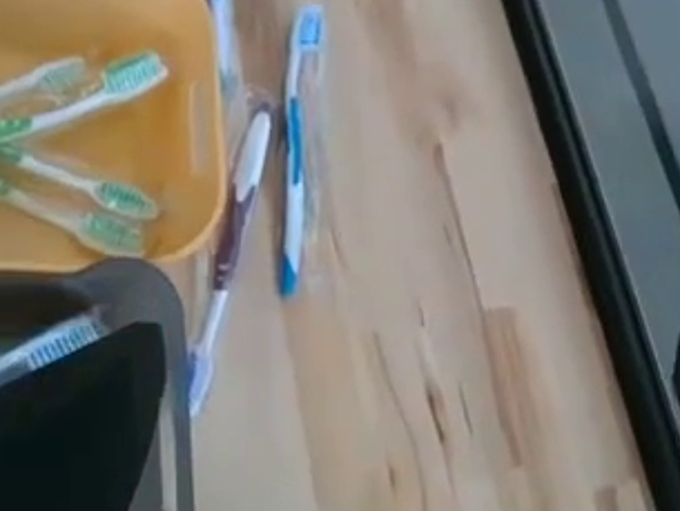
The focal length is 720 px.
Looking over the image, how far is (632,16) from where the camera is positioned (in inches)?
89.64

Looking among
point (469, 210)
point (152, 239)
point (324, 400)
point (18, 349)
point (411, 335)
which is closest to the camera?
point (18, 349)

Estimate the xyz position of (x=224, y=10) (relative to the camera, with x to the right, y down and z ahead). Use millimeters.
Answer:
(-69, -146, 428)

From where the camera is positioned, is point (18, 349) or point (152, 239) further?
point (152, 239)

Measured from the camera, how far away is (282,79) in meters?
0.434

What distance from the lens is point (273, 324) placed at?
379mm

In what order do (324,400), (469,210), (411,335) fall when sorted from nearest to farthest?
(324,400), (411,335), (469,210)

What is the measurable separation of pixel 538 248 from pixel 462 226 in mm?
62

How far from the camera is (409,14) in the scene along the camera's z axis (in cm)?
50.2

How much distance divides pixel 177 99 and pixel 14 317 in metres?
0.123

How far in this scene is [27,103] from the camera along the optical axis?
0.329 metres

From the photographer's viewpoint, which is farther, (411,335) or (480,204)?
(480,204)

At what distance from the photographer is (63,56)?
0.345 meters

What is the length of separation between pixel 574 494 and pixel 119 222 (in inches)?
11.87

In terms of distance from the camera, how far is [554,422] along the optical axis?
44.1cm

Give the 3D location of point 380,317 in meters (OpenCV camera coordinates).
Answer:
(0.023, 0.035, 0.410)

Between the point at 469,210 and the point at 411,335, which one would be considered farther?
the point at 469,210

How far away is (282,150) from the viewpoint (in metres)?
0.418

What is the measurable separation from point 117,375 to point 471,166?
16.30 inches

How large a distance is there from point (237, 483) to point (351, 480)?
0.060 metres

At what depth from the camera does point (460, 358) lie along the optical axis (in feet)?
1.396

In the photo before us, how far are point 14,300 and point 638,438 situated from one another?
37.9cm

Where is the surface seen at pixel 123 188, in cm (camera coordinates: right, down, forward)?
(-10.3, -3.2, 34.6)
